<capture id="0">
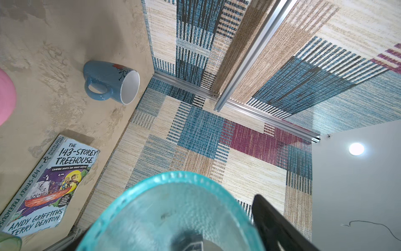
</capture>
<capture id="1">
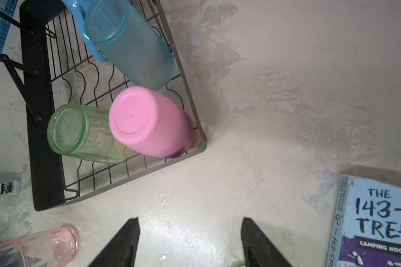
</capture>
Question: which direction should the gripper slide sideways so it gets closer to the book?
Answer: right

